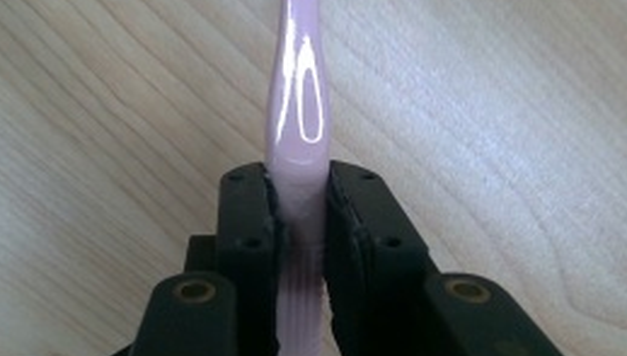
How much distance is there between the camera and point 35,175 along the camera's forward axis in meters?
0.153

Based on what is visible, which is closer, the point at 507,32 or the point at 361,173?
the point at 361,173

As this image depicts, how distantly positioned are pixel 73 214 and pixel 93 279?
0.021 metres

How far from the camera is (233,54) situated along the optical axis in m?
0.154

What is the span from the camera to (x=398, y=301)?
0.079 m

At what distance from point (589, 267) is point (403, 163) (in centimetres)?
6.3

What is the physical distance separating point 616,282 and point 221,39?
0.137 metres

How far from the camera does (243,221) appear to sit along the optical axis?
83 millimetres

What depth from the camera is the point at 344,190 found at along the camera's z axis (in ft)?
0.315

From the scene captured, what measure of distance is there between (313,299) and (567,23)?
11.3 cm

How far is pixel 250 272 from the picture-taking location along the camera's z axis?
0.076 meters

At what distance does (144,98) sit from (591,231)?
13.8cm

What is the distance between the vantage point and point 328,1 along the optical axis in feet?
0.507

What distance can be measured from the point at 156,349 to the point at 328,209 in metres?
0.048

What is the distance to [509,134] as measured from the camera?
0.161 m

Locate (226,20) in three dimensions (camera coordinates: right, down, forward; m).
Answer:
(-0.026, -0.046, 0.153)

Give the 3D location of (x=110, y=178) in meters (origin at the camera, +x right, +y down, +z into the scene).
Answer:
(-0.062, 0.000, 0.155)

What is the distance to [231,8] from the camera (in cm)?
15.3

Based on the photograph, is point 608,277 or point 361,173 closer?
point 361,173

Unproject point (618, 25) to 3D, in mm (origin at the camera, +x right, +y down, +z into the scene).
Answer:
(86, -43, 160)

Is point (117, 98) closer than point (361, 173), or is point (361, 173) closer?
point (361, 173)
